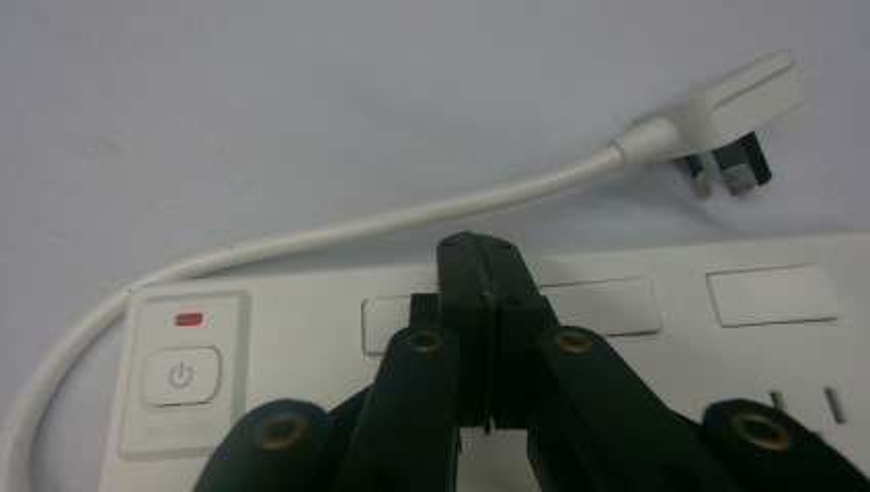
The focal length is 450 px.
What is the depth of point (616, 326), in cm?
10.8
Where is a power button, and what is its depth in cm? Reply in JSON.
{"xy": [183, 372], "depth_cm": 10.7}
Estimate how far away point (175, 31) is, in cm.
17.9
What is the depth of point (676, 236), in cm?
14.3
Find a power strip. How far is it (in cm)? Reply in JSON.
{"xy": [733, 318], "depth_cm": 10.8}
